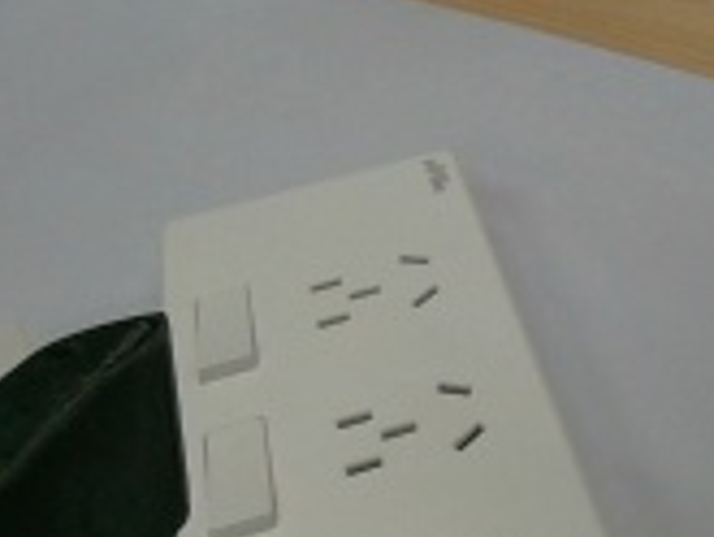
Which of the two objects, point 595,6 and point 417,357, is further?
point 595,6

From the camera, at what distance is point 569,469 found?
18.8 centimetres

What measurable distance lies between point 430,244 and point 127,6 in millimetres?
240

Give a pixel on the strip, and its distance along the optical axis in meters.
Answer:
(400, 504), 0.192 meters

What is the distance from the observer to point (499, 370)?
0.691 feet

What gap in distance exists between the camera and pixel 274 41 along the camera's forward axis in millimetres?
382

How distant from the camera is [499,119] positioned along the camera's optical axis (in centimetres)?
31.6

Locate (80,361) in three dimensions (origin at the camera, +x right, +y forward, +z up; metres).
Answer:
(-0.023, 0.086, -0.008)

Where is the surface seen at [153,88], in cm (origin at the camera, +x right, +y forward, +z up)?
(-7.5, 37.4, 6.8)

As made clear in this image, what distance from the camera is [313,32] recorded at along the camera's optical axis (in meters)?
0.380

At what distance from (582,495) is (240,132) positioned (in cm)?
20.2

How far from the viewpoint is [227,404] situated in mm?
222

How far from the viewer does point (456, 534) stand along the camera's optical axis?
0.184 meters

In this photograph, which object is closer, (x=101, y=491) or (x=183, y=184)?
(x=101, y=491)

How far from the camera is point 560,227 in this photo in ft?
0.897

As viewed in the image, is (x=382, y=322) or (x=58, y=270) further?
(x=58, y=270)

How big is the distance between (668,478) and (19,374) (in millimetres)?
163

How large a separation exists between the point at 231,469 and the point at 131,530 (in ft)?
0.409
